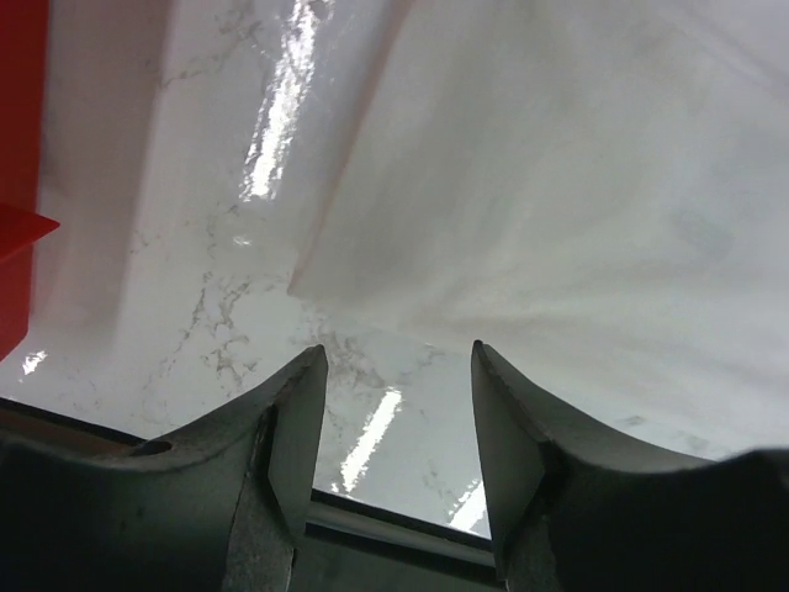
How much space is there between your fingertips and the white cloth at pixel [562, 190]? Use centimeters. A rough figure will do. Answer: 8 cm
